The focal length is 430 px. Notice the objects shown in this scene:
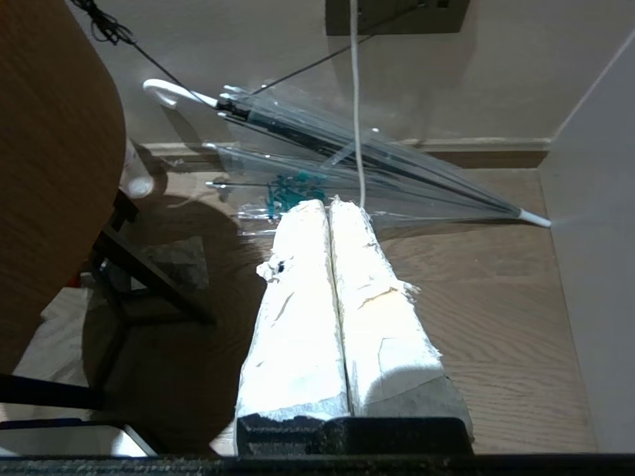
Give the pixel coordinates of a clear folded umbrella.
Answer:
[348,151]

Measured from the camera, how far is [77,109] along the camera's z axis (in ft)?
0.94

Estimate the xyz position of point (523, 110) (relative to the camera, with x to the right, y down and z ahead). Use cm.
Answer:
(32.8, -20.4, 70.4)

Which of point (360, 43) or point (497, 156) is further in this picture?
point (497, 156)

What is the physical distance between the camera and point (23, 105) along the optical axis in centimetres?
23.5

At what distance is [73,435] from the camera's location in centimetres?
43.0

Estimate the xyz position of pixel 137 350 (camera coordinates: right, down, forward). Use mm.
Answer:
(-310, 193, 705)

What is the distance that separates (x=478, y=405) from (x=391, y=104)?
1.637 ft

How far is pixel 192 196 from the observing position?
819 mm

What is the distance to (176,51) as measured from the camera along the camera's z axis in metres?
0.59

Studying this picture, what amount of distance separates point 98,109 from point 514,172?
741mm

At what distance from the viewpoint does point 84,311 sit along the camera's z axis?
0.73m

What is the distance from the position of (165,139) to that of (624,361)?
2.629 feet

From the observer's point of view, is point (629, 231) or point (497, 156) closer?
point (629, 231)

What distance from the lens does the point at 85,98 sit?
0.980 ft

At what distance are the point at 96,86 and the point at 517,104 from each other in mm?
616

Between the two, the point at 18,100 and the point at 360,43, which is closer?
the point at 18,100

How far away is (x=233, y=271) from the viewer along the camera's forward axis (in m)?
0.76
